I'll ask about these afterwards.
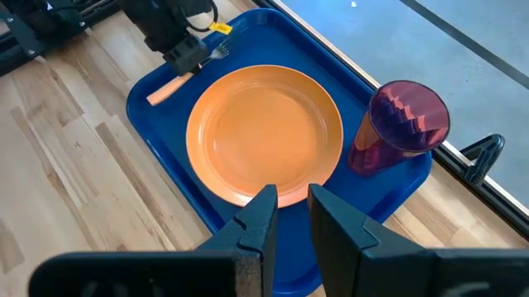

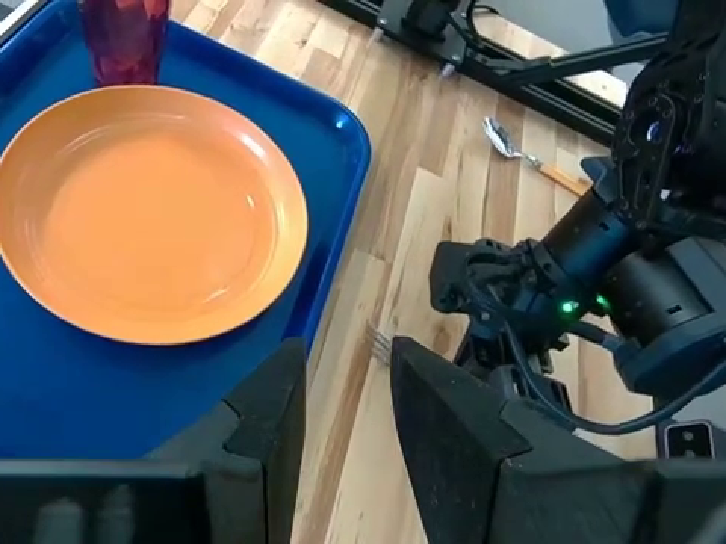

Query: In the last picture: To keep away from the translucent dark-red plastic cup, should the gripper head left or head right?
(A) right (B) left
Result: (A)
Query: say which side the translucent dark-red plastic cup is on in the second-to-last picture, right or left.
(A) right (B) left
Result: (A)
